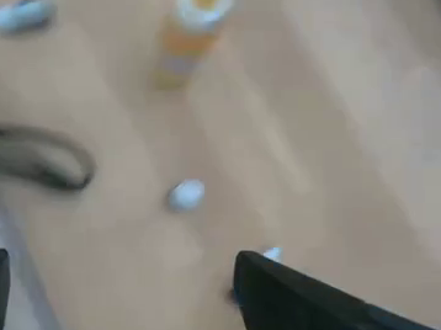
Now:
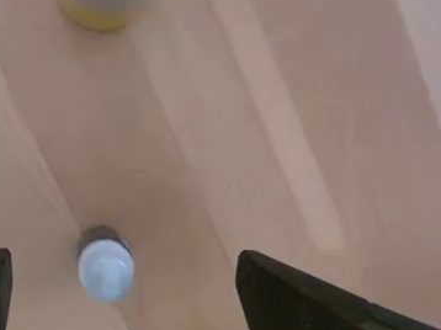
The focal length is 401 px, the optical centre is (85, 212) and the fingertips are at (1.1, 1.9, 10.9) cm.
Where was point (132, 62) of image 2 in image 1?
[186, 105]
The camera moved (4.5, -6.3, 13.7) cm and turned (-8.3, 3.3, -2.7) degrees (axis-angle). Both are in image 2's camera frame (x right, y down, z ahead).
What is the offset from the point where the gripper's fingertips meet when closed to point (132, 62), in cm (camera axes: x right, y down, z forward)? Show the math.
Match in image 1: (186, 105)
Lens distortion: small
Corrected for the turn = (186, 105) rotated by (8.3, -3.3, 2.7) degrees = (173, 46)
Parallax in x = 173 - 132 = 41 px
Pixels from centre = 173 - 85 = 88 px
Depth = (focal length * move right - pixels from centre * move ahead) / parallax = (401 * 4.5 - 88 * 13.7) / 41 = (1804.5 - 1205.6) / 41 = 598.9 / 41 = 14.6 cm
Right of the camera = (x - centre x) * depth / focal length = (132 - 85) * 14.6 / 401 = 1.7 cm
Down from the camera = (y - centre y) * depth / focal length = (62 - 212) * 14.6 / 401 = -5.5 cm
Offset = (right, down, depth) - fingertips = (1.7, -5.5, 14.6) - (1.1, 1.9, 10.9) = (0.6, -7.4, 3.7) cm
Between the fingers? no
